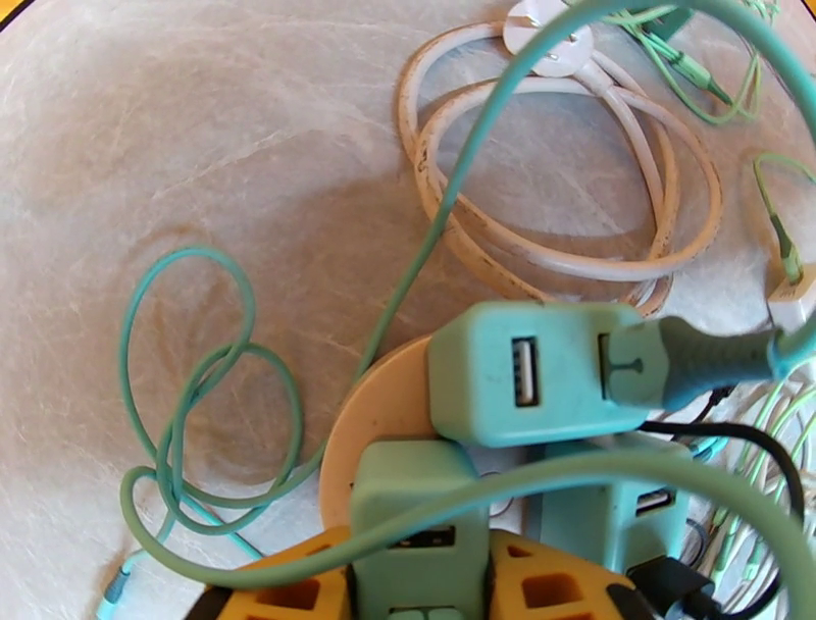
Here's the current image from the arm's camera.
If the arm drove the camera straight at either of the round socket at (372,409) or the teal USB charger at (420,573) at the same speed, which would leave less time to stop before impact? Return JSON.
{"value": "the teal USB charger"}

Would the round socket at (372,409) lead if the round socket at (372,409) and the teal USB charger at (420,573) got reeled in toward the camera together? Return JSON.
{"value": "no"}

